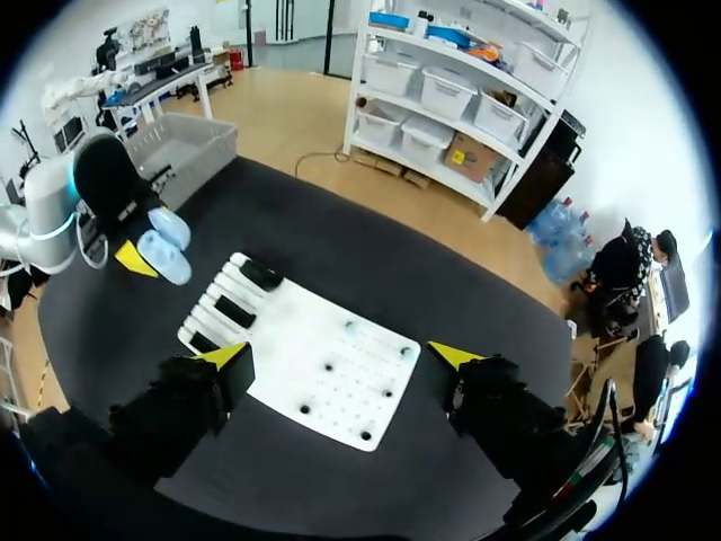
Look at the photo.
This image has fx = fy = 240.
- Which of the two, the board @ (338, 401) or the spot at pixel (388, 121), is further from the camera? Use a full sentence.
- Comparing the board @ (338, 401) with the spot at pixel (388, 121), the object at greater depth is the spot at pixel (388, 121).
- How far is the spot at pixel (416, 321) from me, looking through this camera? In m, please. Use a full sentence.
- Along the camera's viewing axis, the spot at pixel (416, 321) is 0.320 meters out.
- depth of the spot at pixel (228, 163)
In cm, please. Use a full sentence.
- The distance between the lens and the spot at pixel (228, 163) is 43.9 centimeters.
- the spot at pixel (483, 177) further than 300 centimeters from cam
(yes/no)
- no
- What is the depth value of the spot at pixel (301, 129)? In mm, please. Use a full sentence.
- The spot at pixel (301, 129) lies at roughly 1836 millimeters from the camera.
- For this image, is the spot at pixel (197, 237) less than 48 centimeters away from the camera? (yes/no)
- yes
